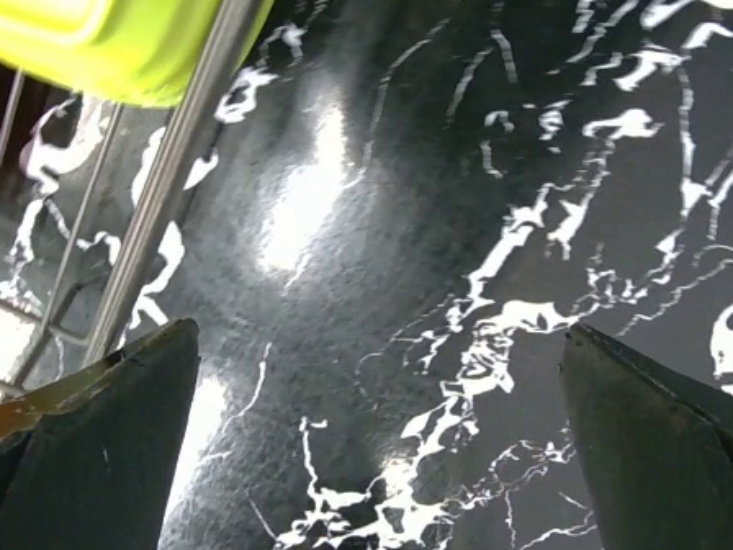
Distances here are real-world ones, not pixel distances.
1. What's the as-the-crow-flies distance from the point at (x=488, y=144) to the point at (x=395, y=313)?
7 cm.
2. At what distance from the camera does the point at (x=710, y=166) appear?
21 cm.
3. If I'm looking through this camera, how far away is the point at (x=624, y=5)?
19 cm.
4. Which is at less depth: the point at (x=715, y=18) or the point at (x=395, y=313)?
The point at (x=715, y=18).
